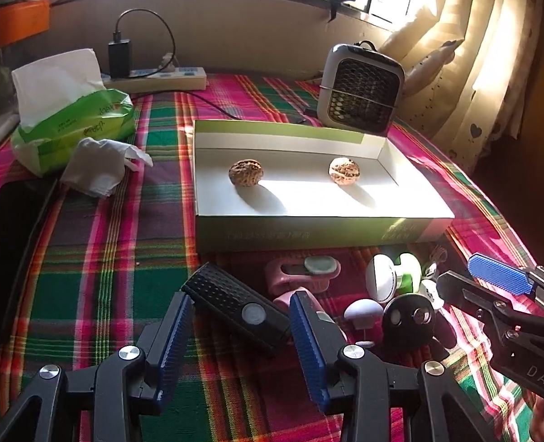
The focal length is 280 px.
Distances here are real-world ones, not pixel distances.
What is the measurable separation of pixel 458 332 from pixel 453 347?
1.7cm

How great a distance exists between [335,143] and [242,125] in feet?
0.37

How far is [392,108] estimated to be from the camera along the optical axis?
1.155 feet

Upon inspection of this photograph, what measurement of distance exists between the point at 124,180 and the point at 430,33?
758 millimetres

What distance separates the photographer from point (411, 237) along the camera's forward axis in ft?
0.77

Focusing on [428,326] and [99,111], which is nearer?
[428,326]

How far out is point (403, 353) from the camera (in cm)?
16.1

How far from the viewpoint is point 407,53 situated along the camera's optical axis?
0.56 meters

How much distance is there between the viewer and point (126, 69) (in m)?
0.38

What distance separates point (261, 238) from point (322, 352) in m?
0.12

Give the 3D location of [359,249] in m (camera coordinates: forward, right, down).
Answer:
(0.224, 0.073, 0.023)

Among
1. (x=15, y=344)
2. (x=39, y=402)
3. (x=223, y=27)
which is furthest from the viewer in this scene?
(x=223, y=27)

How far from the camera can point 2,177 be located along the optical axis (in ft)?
0.64

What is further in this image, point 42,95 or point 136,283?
point 42,95

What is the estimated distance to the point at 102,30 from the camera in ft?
1.36

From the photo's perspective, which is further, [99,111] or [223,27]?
[223,27]

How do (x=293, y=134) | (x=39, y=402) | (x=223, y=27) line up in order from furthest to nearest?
1. (x=223, y=27)
2. (x=293, y=134)
3. (x=39, y=402)

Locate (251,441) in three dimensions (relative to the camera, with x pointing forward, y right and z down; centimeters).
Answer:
(11.0, -0.7, 11.2)

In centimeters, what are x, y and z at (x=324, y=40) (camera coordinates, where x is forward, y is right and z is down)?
(58.5, 14.3, -44.7)

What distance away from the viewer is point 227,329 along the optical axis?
15.4 centimetres

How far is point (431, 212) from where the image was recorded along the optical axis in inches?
10.25

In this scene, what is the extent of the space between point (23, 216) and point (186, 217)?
0.466 ft

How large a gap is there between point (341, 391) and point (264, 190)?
202mm
